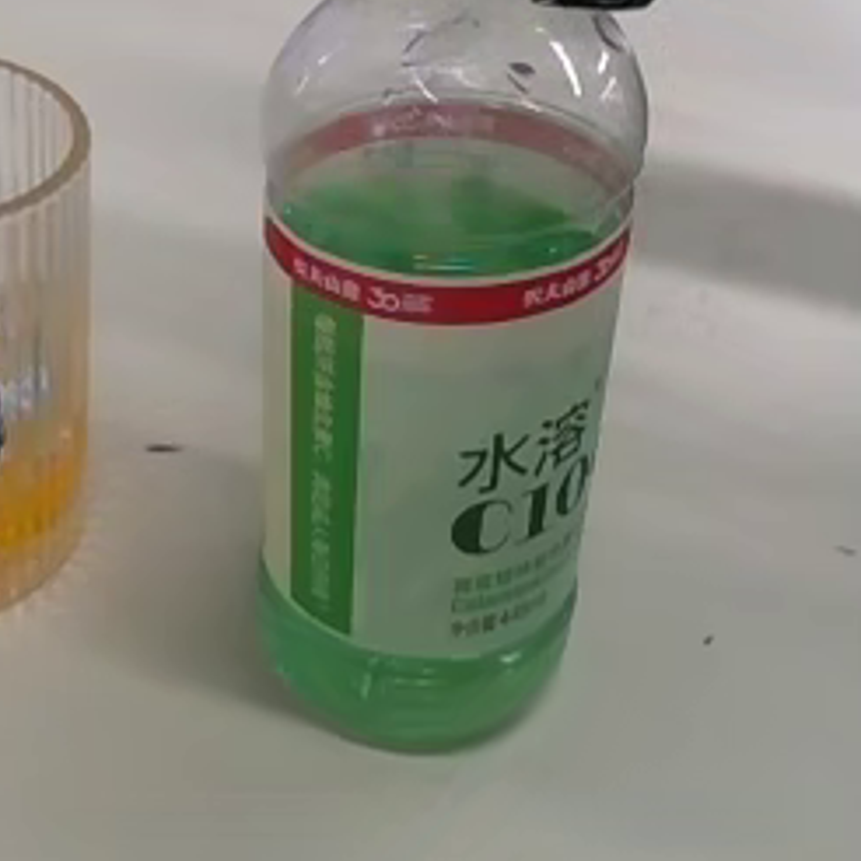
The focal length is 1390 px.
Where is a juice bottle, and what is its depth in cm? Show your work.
Position in the image: (453, 124)
Edges: (266, 149), (641, 156)
Size in the image = √((641 - 266)² + (156 - 149)²) = 375 px
Actual size ≈ 5.7 cm
Distance from the camera = focal length · actual size / size in the image = 1390 · 5.7 / 375 = 21.1 cm
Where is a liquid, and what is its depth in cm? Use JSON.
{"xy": [404, 208], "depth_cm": 20.7}
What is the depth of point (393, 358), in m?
0.216
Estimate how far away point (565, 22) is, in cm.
20.4
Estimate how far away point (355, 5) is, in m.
0.207
